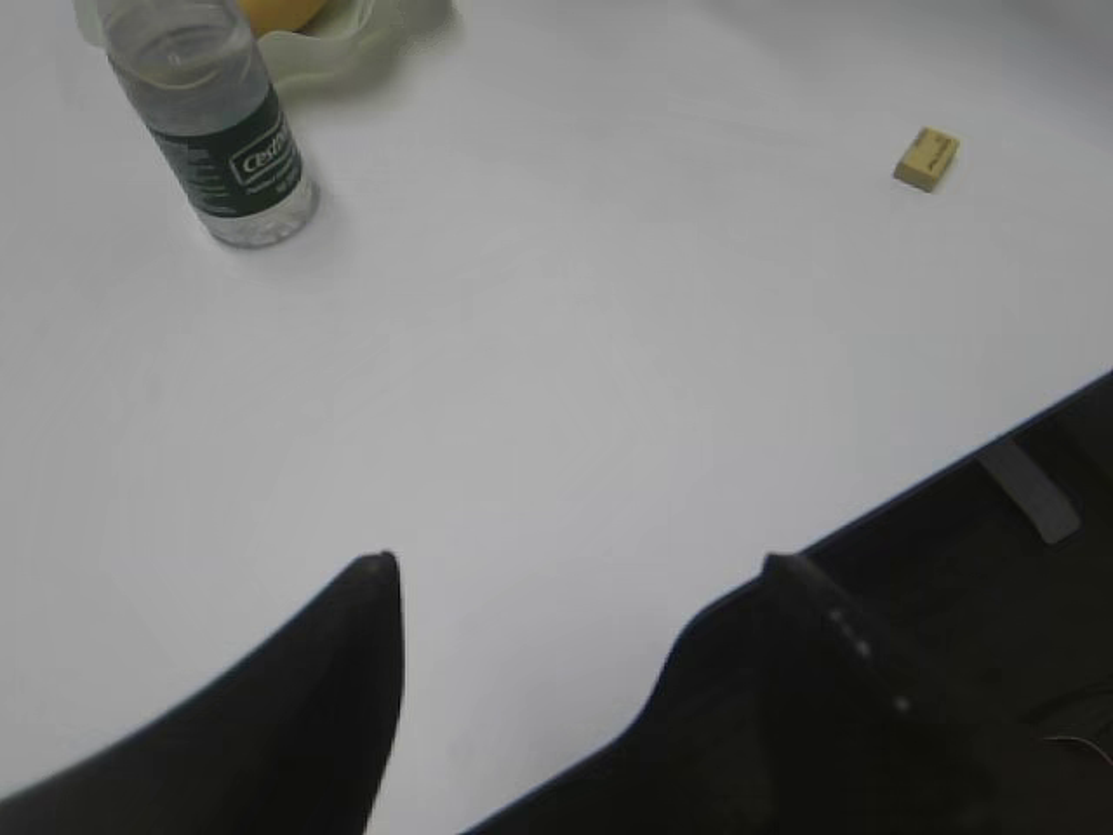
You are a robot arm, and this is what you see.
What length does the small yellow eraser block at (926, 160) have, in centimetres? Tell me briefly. The actual length of the small yellow eraser block at (926, 160) is close to 3.2 centimetres.
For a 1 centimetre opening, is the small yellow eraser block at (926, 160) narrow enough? no
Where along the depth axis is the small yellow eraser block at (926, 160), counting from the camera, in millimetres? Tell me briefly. The small yellow eraser block at (926, 160) lies at roughly 438 millimetres from the camera.
